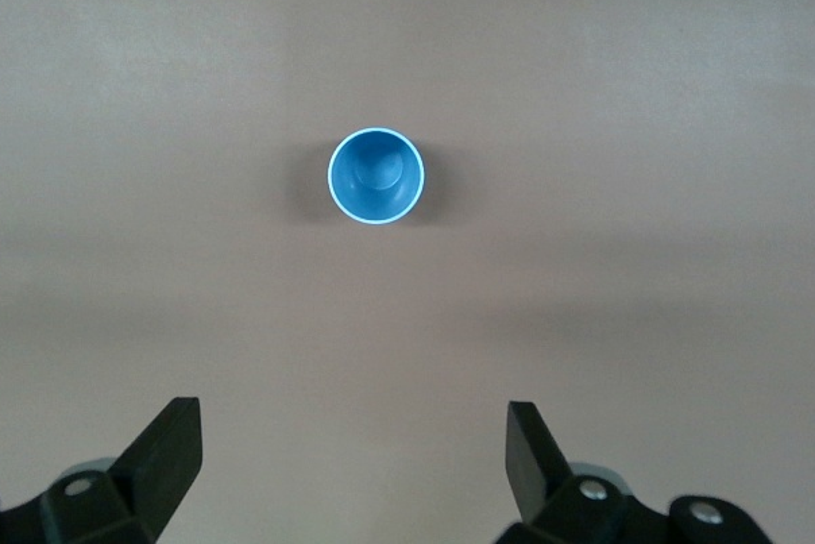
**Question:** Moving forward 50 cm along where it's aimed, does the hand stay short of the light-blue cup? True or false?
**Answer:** False

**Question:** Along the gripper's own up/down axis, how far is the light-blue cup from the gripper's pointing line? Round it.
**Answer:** Should be 7 cm up.

